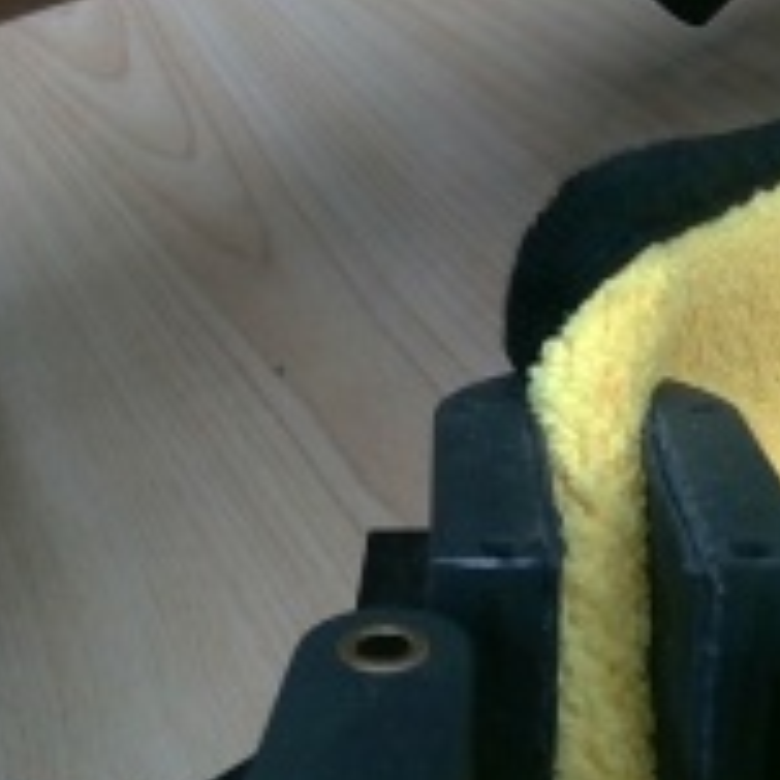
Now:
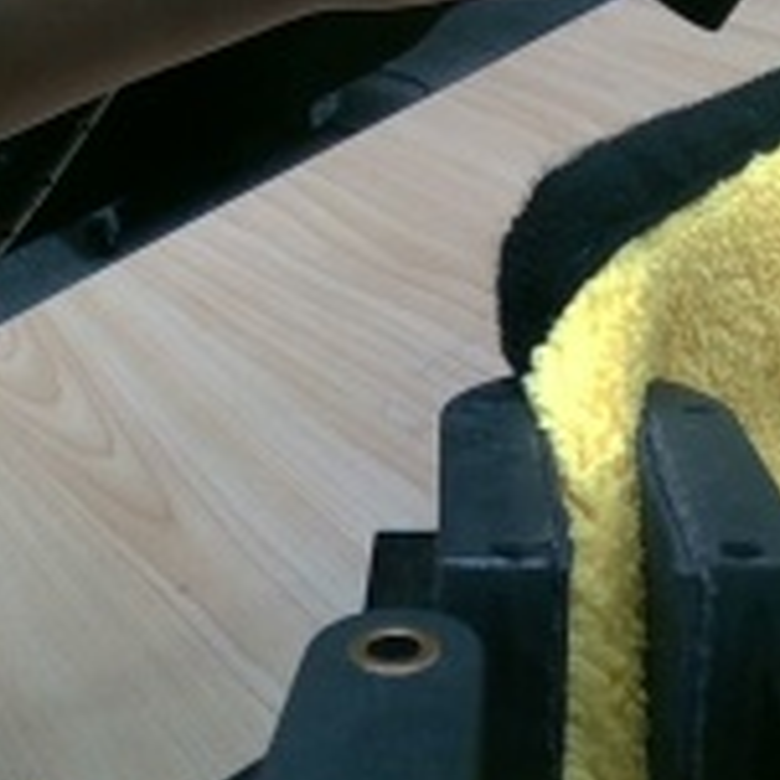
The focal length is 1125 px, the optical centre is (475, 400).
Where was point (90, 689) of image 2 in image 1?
[126, 507]
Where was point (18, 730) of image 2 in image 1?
[14, 558]
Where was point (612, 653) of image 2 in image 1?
moved
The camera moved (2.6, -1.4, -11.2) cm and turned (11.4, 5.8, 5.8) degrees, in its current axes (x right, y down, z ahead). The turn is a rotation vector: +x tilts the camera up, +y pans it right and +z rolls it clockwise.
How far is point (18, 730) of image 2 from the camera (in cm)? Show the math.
Match in image 1: (14, 558)
Lens distortion: small
Corrected for the turn = (14, 558) rotated by (-11.4, -5.8, -5.8) degrees = (-123, 868)
Disparity in x = -123 - 18 = -141 px
Pixels from centre = -123 - 475 = -598 px
Depth = (focal length * move right - pixels from centre * move ahead) / disparity = (1125 * 2.6 - (-598) * (-11.2)) / (-141) = (2925 - 6697.6) / (-141) = -3772.6 / (-141) = 26.8 cm
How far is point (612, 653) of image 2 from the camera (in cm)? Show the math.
Match in image 1: it moved, so can't triangulate
Estimated depth: about 8.8 cm
